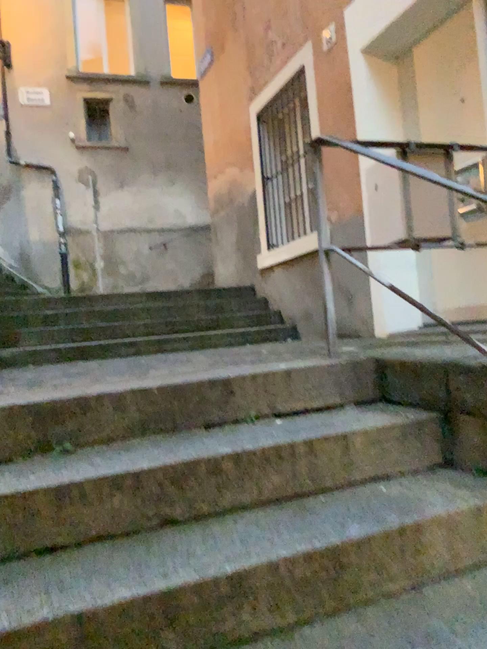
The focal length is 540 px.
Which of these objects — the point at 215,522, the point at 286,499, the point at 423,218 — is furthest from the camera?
the point at 423,218

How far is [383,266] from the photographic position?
3.78 meters

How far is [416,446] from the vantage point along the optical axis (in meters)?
1.72

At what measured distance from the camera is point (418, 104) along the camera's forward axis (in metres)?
3.84

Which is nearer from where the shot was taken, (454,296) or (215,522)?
(215,522)

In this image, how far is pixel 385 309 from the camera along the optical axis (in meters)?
3.67

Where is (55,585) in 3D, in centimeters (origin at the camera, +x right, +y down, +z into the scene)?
(-38, 54, 109)

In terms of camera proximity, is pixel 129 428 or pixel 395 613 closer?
pixel 395 613

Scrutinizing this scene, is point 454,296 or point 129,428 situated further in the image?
point 454,296

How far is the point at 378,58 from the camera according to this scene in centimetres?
386

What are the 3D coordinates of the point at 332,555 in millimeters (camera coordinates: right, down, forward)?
(209, 552, 1252)

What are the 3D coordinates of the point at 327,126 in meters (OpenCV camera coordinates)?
(0.68, -1.52, 4.30)

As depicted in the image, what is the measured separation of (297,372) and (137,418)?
589 millimetres

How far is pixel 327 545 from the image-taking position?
50.5 inches

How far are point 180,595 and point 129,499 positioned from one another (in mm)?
332

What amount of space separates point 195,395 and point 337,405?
0.55 meters

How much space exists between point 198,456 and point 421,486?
27.3 inches

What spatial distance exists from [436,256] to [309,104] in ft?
5.91

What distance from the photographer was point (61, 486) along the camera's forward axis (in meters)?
1.35

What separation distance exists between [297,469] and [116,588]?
63cm

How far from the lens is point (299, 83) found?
4.77 meters

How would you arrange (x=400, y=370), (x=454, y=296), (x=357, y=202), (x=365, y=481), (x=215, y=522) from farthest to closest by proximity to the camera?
(x=357, y=202) → (x=454, y=296) → (x=400, y=370) → (x=365, y=481) → (x=215, y=522)

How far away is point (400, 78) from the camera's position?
391 cm
